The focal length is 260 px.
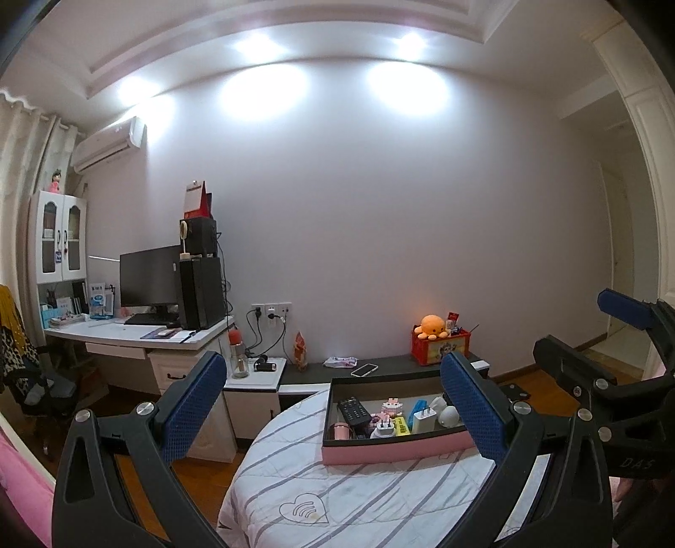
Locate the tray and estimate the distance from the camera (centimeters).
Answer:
(392, 452), 34.6 centimeters

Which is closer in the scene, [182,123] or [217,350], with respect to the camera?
[217,350]

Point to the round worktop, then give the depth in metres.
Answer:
(338, 497), 0.276 metres

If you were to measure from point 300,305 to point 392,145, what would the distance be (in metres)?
1.169

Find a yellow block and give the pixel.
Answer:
[402, 424]

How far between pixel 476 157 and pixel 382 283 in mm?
1159

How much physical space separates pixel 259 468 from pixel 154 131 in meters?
2.192

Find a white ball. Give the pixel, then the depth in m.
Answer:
(449, 416), 0.401 m

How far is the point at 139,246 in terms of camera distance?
1.480 m

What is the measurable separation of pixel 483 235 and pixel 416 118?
36.55 inches

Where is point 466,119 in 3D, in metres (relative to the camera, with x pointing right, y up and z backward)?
(1.010, 1.176, -1.489)

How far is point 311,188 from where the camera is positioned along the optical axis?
1.489 m

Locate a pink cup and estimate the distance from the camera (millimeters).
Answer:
(339,431), 393 millimeters

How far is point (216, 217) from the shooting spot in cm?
148.0

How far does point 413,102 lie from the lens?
146.9 centimetres

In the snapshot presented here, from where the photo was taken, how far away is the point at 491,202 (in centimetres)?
153.4

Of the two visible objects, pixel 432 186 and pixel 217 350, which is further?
pixel 432 186

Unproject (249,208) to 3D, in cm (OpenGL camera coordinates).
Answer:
(-49.6, 41.4, -148.4)

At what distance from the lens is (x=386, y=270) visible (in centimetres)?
153.9

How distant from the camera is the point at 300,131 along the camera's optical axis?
146.1 cm

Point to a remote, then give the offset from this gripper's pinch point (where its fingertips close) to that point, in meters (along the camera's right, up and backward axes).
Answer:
[355,411], offset (0.049, -0.230, -0.333)

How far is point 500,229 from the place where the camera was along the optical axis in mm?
1549
